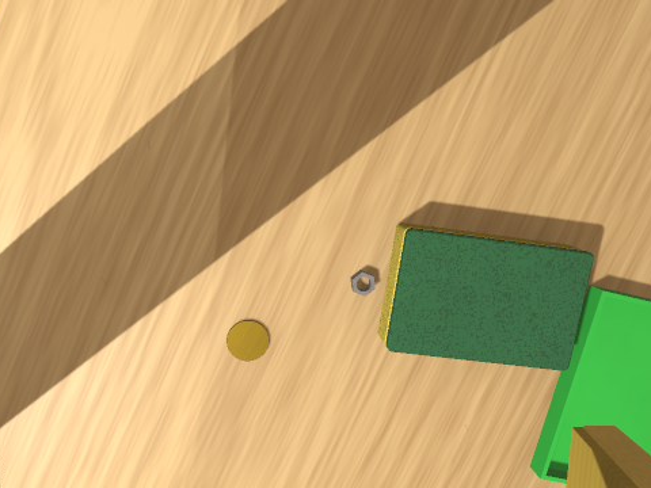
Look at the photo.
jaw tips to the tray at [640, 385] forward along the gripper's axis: 11.4 in
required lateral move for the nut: right
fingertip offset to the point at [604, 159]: right 7.4 in, then up 1.0 in, then forward 11.6 in
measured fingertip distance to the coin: 11.2 in
